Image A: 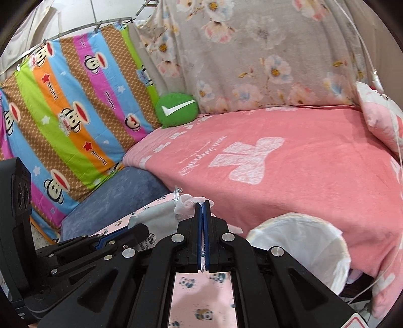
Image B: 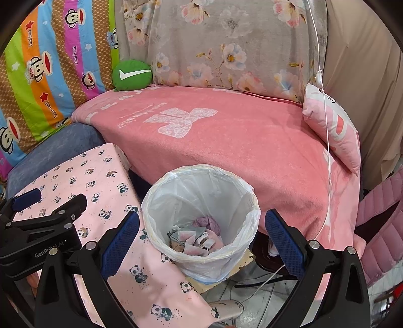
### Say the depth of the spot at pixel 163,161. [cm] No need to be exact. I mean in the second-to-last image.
73 centimetres

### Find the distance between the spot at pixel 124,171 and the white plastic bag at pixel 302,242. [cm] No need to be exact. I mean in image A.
106 centimetres

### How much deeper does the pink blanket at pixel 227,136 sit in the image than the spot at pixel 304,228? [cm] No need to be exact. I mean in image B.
16 centimetres

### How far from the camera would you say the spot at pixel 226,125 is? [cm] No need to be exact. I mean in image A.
85 centimetres

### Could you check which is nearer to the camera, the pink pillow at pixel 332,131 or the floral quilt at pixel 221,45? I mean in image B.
the pink pillow

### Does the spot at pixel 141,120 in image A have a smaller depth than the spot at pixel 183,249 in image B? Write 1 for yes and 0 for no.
0

